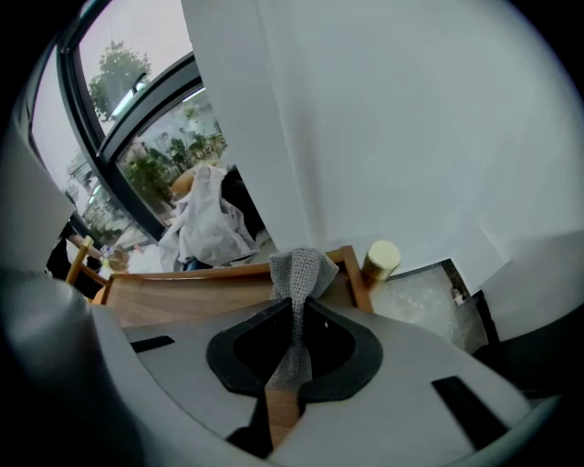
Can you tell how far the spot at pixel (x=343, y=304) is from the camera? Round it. Close to 0.11 metres.
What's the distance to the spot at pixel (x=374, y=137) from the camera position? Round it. The spot at pixel (x=374, y=137) sits about 0.20 metres away.
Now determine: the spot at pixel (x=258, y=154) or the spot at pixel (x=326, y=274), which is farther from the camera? The spot at pixel (x=258, y=154) sits farther back.
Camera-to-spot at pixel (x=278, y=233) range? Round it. Around 0.35 metres.
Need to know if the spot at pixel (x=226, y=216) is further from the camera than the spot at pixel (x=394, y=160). yes
